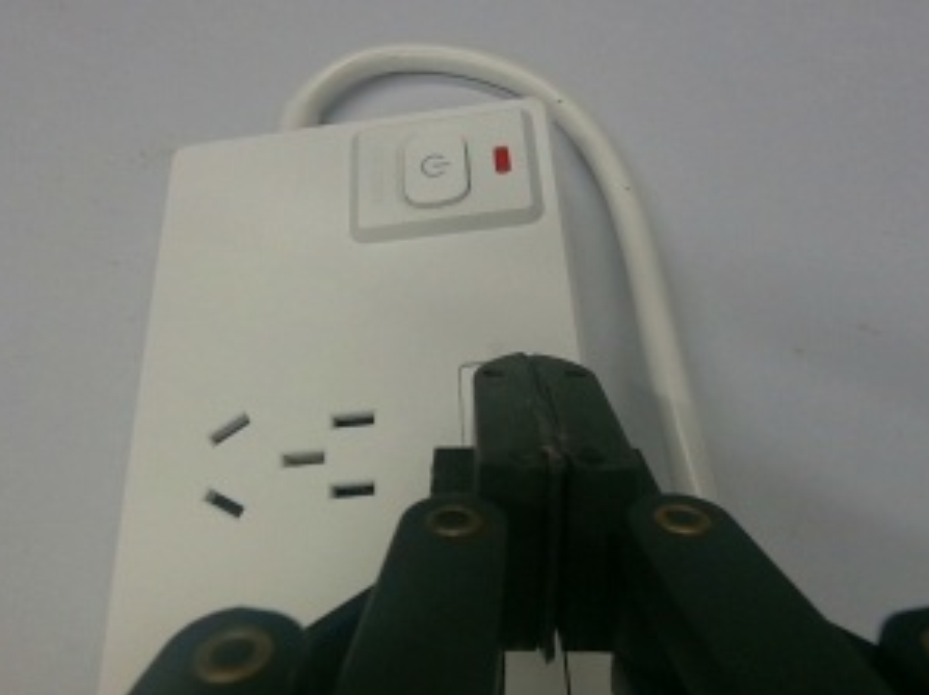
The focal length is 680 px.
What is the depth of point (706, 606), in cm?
5.9
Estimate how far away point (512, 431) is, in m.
0.082
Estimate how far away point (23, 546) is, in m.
0.145
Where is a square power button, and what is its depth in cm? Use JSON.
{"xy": [444, 172], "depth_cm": 13.6}
